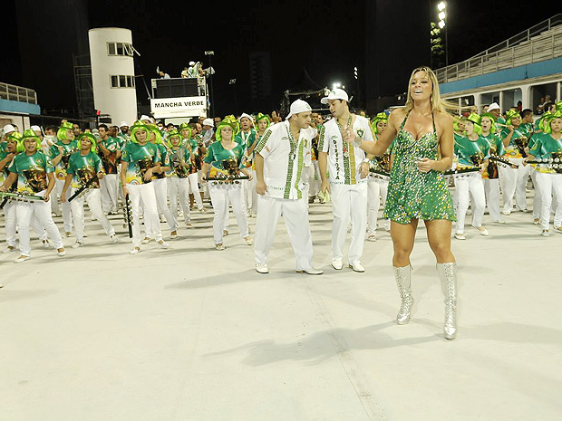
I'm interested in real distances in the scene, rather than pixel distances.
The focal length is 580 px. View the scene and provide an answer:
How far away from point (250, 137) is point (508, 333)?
825 centimetres

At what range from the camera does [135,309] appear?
5524 mm

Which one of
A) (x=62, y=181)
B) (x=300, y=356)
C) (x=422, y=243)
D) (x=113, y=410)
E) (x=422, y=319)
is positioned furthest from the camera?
(x=62, y=181)

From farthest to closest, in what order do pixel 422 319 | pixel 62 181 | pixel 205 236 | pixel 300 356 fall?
pixel 62 181 → pixel 205 236 → pixel 422 319 → pixel 300 356

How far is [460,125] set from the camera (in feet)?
27.5

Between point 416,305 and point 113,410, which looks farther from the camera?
point 416,305

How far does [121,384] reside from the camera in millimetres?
3769

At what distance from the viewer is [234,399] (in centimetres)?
348

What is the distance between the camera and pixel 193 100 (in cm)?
3293

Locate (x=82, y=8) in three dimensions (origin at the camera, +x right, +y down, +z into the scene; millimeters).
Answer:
(-12728, -12990, 37088)

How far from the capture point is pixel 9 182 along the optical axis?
835 centimetres

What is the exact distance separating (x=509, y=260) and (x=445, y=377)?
3759 mm

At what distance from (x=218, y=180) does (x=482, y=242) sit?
391 cm

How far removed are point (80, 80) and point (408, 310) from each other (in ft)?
122

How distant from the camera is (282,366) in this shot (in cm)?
397

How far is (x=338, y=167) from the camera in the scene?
6795mm

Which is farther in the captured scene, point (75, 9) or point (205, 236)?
point (75, 9)

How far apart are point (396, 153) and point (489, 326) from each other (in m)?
1.56

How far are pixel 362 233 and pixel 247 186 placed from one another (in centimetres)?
588

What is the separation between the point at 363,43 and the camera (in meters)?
40.8

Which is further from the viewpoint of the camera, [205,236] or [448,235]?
[205,236]

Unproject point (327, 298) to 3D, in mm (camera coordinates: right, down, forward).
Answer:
(455, 856, 5640)

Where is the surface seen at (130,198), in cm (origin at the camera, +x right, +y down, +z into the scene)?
(-225, -18, 866)
